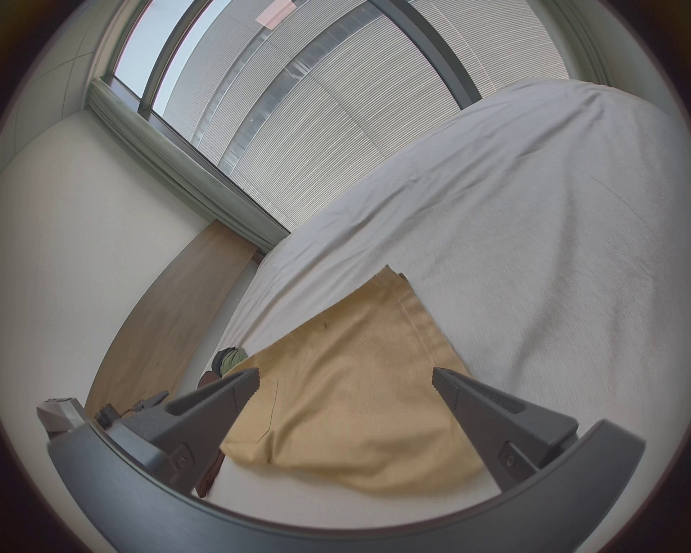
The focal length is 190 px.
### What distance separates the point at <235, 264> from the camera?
45.0 in.

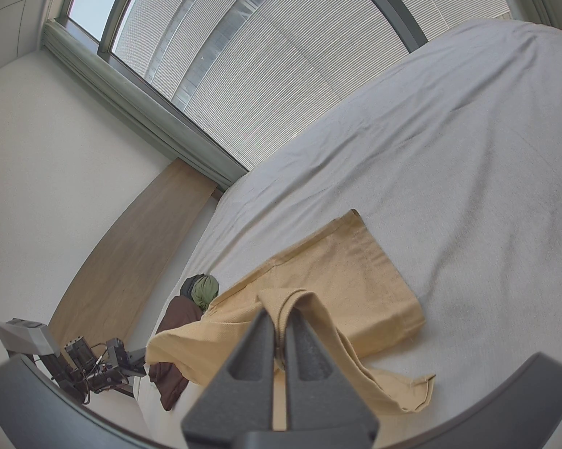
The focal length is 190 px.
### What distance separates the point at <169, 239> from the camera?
41.2 in.

